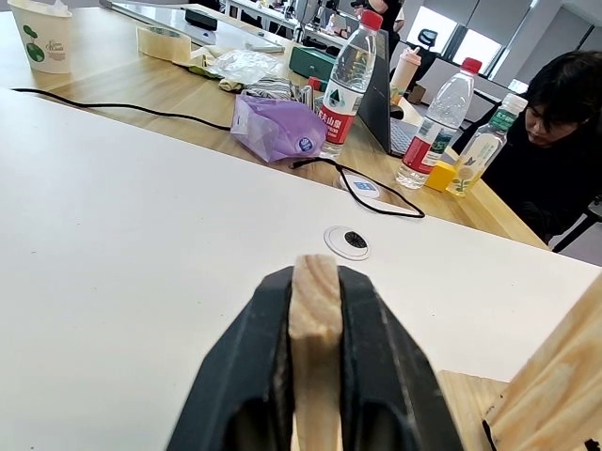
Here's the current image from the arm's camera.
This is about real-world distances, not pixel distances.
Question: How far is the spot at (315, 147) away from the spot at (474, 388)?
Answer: about 40.0 centimetres

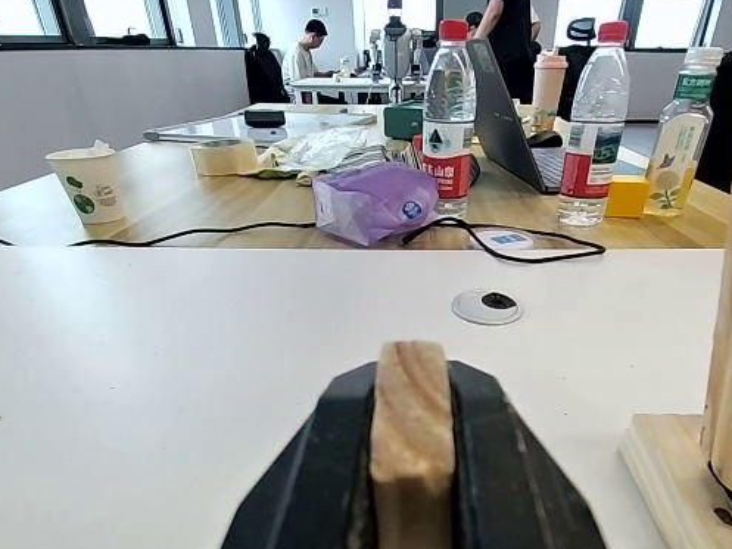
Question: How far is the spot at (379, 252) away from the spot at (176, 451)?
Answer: about 25.1 centimetres

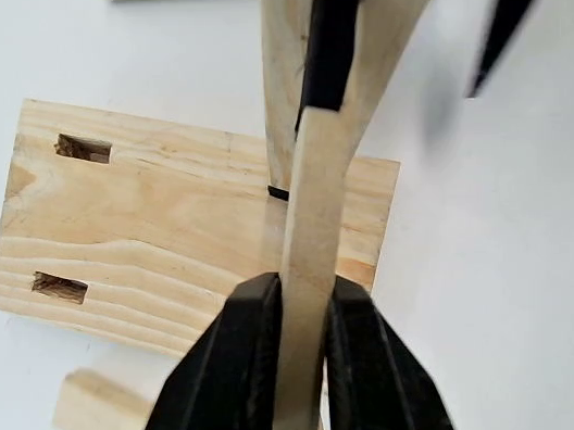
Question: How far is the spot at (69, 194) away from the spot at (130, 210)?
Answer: about 3.5 centimetres

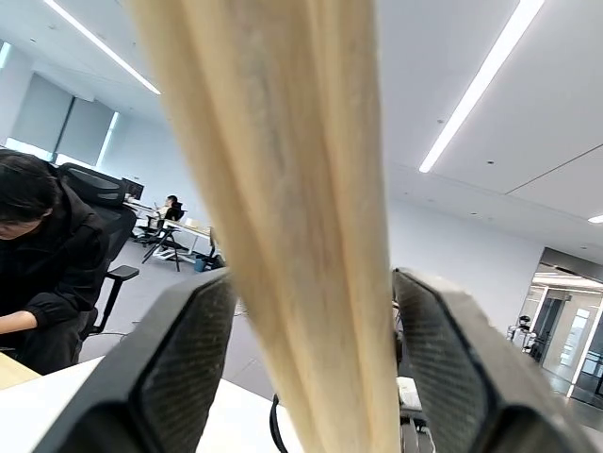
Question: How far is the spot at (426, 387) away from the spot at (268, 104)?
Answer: about 7.5 centimetres

